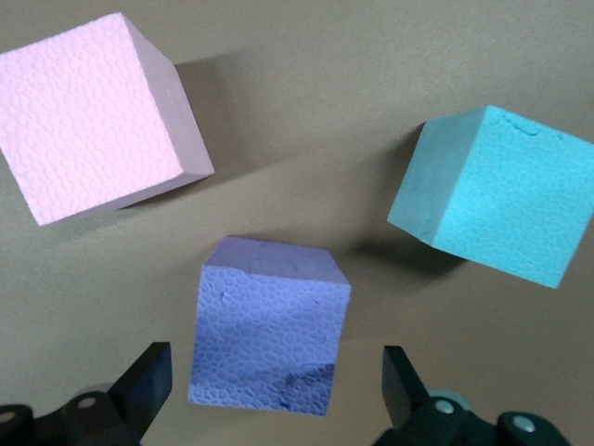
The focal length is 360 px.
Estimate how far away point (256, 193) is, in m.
0.196
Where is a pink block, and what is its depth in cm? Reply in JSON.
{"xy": [94, 116], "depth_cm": 12.7}
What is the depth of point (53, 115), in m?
0.127
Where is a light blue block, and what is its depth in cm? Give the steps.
Position in the image: (497, 191)
Edges: (473, 260), (526, 119)
Apparent size = sqrt((526 - 473)^2 + (260 - 119)^2) = 151 px
Physical size: about 5.8 cm
Distance from the camera = focal length * physical size / apparent size = 360 * 5.8 / 151 = 13.8 cm
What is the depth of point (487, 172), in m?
0.139
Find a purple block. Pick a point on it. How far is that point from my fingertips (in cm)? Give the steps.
Where the fingertips would meet: pixel (277, 363), depth: about 16.4 cm
Purple block: pixel (269, 321), depth: about 14.2 cm
Forward = object depth - fingertip depth = 14.2 - 16.4 = -2.2 cm
Right of the fingertips: about -0.2 cm
Down from the fingertips: about -2.5 cm
Distance = sqrt(forward^2 + right^2 + down^2) = sqrt((-2.2)^2 + (-0.2)^2 + (-2.5)^2) = 3.3 cm
